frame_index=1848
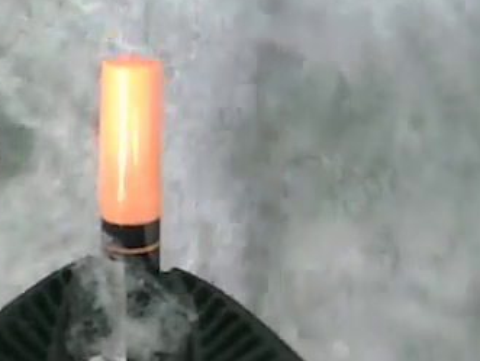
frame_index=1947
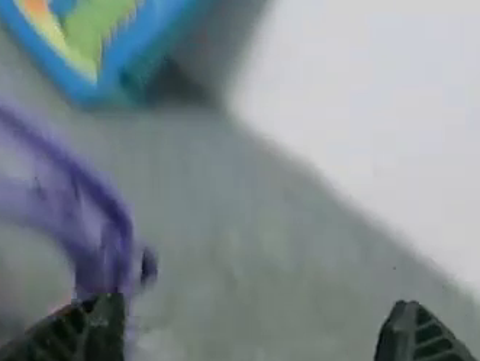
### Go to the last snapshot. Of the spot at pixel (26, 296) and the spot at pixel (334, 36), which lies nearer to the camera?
Going with the spot at pixel (26, 296).

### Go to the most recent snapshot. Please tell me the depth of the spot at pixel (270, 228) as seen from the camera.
Depth: 48.5 cm.

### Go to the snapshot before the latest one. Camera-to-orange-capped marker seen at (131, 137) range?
It's about 11.0 cm away.

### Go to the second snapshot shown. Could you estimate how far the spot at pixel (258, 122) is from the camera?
The depth is 60.8 cm.

